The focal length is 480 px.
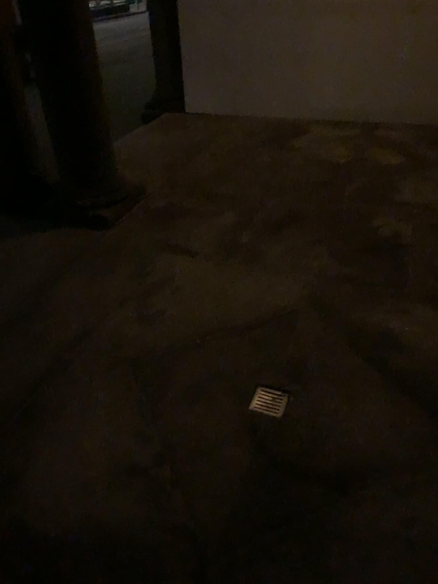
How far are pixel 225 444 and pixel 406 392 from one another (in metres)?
0.80

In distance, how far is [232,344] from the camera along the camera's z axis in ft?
7.66

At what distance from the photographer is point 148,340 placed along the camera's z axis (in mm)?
2385

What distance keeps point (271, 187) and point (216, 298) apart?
1.58m

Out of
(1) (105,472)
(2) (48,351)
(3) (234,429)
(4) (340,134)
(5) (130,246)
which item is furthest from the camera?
(4) (340,134)

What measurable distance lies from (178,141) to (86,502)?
158 inches

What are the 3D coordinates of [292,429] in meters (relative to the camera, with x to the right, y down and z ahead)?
(0.29, 0.56, 1.90)

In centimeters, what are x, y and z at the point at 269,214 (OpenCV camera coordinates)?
(37, -52, 350)

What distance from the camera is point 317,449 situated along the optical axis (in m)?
1.81

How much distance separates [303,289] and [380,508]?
51.5 inches

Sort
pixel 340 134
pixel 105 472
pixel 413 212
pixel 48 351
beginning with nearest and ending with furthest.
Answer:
1. pixel 105 472
2. pixel 48 351
3. pixel 413 212
4. pixel 340 134

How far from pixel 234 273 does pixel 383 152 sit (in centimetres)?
245

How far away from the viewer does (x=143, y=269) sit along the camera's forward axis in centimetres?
294

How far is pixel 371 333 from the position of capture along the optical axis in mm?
2354

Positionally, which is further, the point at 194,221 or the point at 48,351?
the point at 194,221

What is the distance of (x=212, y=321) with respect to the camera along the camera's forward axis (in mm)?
2488

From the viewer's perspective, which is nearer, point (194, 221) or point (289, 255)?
point (289, 255)

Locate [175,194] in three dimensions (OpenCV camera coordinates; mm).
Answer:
(-340, -737, 3873)

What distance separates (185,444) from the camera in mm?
1853

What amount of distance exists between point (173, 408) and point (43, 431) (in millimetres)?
525

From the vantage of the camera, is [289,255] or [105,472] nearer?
[105,472]

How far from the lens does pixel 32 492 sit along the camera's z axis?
5.60 feet

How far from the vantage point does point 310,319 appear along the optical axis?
2471 mm
